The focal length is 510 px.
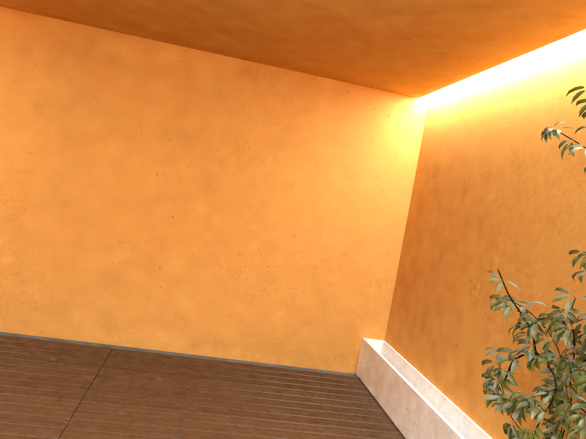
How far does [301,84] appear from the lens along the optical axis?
16.8 feet

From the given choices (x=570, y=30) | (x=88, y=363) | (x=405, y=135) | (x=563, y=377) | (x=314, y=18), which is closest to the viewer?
(x=563, y=377)

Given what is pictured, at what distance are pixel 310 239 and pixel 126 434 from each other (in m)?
2.60

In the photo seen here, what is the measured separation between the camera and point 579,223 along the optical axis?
2909 mm

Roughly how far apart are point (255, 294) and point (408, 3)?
3179 millimetres

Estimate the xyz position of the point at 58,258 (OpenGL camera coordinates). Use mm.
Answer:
(-2251, -377, -4875)

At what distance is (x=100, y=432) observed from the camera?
10.9 ft

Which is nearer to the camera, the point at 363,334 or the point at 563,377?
the point at 563,377

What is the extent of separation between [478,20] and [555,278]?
5.33ft

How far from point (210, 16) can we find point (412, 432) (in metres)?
3.58

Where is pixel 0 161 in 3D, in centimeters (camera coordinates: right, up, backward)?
(-273, 54, -473)

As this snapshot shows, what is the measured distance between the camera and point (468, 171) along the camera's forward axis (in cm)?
428

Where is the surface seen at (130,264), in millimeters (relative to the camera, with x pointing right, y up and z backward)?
(-1599, -441, -4985)

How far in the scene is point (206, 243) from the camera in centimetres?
509

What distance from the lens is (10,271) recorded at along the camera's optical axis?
4.81m

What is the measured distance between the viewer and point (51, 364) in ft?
13.9

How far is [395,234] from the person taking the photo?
17.7 feet

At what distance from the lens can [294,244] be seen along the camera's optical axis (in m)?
5.23

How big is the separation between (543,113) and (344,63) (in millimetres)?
1787

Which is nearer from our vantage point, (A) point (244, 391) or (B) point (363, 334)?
(A) point (244, 391)

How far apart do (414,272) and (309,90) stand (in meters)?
2.11

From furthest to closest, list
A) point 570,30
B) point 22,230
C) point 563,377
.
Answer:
1. point 22,230
2. point 570,30
3. point 563,377

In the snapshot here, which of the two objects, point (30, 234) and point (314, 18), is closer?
point (314, 18)
